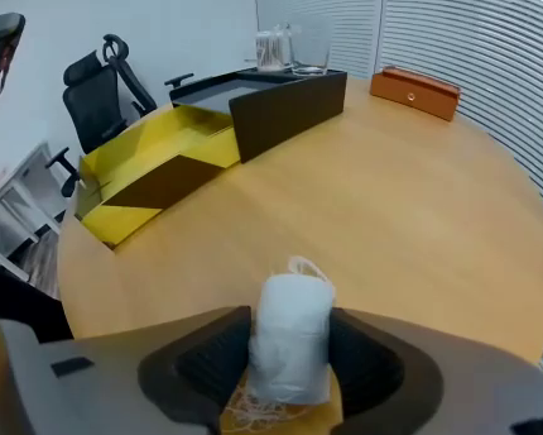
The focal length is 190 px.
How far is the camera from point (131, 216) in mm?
170

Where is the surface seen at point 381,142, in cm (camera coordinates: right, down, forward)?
(17.1, -11.9, 25.6)

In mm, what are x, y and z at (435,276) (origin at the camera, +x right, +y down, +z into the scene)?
(133, 49, 119)

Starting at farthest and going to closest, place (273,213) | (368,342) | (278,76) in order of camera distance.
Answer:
(278,76) > (273,213) > (368,342)

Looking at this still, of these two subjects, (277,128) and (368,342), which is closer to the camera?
(368,342)

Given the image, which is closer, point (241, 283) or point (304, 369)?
point (304, 369)

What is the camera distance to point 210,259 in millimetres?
154

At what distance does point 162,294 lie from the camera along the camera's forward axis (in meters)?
0.137

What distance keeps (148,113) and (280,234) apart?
131.5 cm

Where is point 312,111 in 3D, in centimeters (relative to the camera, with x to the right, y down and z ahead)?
(6.3, -17.0, 27.7)

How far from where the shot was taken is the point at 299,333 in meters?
0.084

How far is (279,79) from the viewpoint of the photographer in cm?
28.1

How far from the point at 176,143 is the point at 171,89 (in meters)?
1.579

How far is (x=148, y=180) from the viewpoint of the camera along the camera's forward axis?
0.167 m

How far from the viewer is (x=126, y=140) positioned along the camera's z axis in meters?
0.273

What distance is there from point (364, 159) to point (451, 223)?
13.2cm

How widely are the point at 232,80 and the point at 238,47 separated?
1.609 m

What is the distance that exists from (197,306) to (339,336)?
100 mm

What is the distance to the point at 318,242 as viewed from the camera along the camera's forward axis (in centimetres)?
15.5

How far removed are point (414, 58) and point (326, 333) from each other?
92.8cm

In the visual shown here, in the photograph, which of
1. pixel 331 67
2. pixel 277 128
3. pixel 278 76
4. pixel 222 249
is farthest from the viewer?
pixel 331 67

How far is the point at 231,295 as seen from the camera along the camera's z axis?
0.435ft

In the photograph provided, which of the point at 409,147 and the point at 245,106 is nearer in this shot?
the point at 245,106
